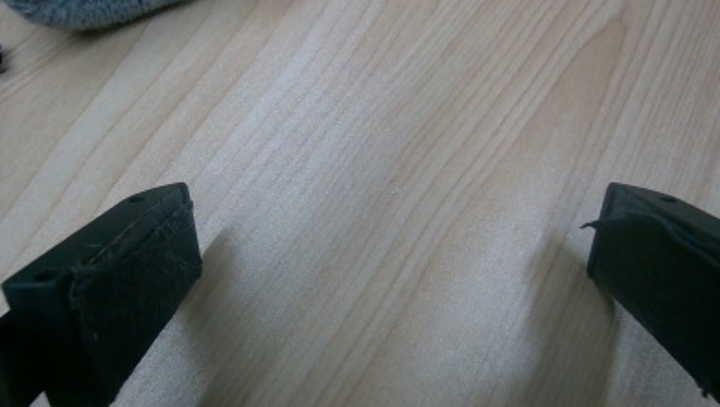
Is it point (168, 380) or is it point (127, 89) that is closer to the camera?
point (168, 380)

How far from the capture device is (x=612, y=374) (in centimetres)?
8.5

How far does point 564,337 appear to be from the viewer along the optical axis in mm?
88

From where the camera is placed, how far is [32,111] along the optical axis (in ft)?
0.373

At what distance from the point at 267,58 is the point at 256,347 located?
0.269ft

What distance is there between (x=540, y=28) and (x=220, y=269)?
11.8cm

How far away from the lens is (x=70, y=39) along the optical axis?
0.407ft

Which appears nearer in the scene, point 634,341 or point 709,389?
point 709,389

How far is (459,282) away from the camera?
93 millimetres

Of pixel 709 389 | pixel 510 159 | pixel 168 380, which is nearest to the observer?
pixel 709 389

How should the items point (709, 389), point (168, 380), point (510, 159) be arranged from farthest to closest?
point (510, 159) > point (168, 380) > point (709, 389)

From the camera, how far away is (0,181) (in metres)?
0.105

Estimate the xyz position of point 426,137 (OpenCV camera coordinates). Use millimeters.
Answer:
(18, -18, 109)

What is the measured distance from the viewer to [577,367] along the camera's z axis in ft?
0.282

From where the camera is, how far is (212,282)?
0.094 meters

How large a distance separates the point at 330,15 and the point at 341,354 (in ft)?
0.331

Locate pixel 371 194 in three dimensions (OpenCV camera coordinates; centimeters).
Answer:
(0.3, -0.2, 10.2)

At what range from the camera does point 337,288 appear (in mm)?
93

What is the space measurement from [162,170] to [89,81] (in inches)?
1.57

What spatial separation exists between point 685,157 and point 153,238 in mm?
131

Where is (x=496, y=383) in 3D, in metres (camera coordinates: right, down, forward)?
(0.029, 0.039, 0.085)

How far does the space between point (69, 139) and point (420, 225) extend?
9.8 centimetres

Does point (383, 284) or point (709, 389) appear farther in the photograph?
point (383, 284)
